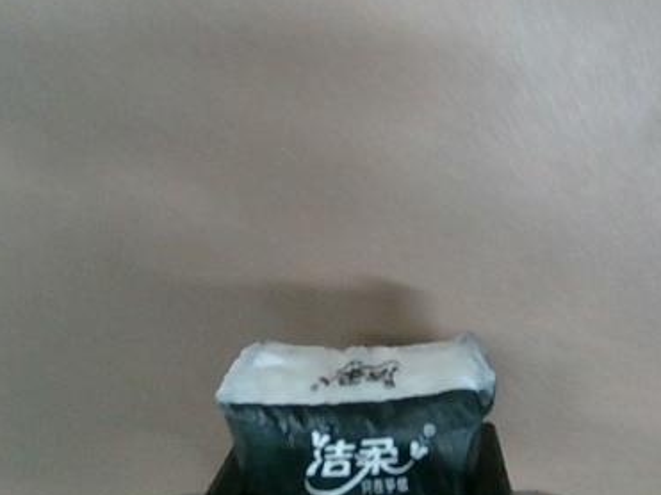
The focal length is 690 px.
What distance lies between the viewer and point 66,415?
7.42 inches

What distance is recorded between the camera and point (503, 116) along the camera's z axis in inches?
6.30

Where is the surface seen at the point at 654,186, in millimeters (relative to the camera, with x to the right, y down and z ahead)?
(80, -15, 160)

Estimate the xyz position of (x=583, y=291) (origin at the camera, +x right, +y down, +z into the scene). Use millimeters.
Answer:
(64, 11, 168)

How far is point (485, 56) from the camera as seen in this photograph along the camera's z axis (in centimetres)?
15.7

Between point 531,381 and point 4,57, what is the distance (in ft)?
0.492

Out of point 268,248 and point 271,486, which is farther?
point 268,248

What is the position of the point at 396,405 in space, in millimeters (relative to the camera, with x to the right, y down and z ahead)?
(12, 27, 120)

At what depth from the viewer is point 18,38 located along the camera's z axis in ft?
0.543

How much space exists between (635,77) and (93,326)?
14.6cm

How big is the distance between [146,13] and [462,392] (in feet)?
0.363

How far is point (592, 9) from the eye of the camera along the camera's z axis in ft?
0.498

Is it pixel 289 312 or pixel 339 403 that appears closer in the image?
pixel 339 403

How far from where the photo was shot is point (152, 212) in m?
0.173

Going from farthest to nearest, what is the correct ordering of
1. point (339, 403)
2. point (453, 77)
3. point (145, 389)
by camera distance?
point (145, 389), point (453, 77), point (339, 403)

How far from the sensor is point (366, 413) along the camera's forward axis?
0.120m

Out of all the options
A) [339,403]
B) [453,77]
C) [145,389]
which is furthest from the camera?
[145,389]

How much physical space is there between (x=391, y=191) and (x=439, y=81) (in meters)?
0.029

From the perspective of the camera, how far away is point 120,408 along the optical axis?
0.187m

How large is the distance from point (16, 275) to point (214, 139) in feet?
0.197

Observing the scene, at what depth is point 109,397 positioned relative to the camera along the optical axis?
18.6 centimetres

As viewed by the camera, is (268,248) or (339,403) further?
(268,248)
